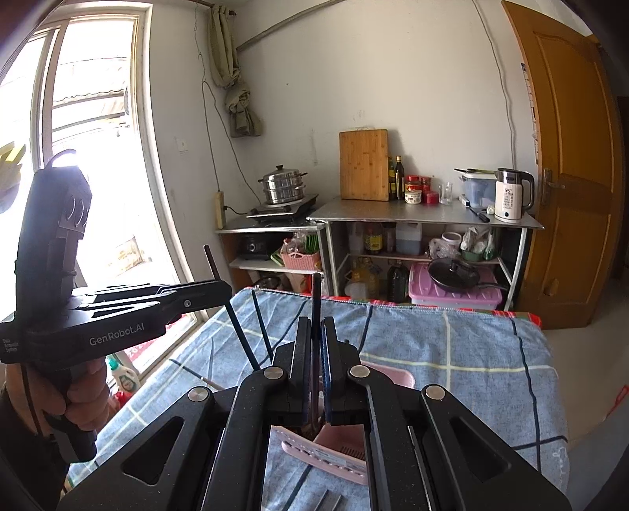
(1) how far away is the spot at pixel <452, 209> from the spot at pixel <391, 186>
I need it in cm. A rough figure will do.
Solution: 40 cm
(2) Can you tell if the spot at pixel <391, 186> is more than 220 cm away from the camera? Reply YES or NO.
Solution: NO
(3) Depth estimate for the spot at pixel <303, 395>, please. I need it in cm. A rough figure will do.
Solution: 7 cm
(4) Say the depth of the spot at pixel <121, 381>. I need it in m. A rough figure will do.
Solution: 0.83 m
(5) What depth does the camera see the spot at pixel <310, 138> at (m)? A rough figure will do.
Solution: 1.44 m
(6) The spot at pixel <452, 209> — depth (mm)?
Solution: 1078 mm
